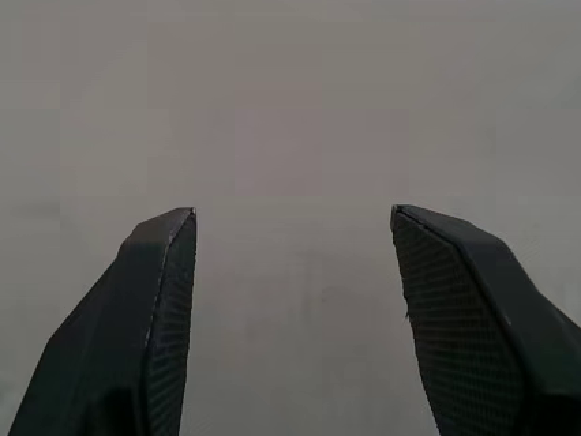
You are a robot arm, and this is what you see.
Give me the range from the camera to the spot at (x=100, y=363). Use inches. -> Looks like 2.4 inches.
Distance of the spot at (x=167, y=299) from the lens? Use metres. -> It's about 0.071 metres away.
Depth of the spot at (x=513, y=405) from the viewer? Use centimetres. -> I'd estimate 6.5 centimetres.
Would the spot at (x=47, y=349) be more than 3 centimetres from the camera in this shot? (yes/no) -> yes
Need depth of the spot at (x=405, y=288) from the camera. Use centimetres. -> It's 10.0 centimetres away.
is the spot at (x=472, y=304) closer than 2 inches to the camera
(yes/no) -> no
